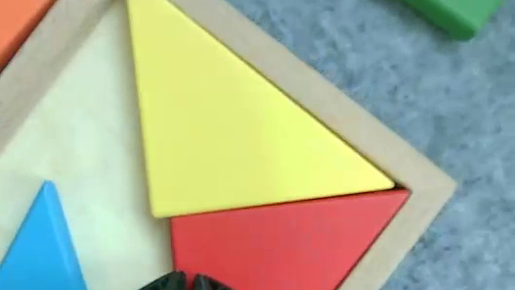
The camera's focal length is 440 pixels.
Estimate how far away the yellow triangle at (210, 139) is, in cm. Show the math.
Real size ≈ 4.6 cm
Opposite edges: (152, 212), (261, 76)
Size in pixels = √((261 - 152)² + (212 - 76)²) = 174 px
Depth = focal length · real size / size in pixels = 440 · 4.6 / 174 = 11.6 cm
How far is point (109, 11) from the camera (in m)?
0.120
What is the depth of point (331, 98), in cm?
11.4
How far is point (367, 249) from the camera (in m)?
0.117
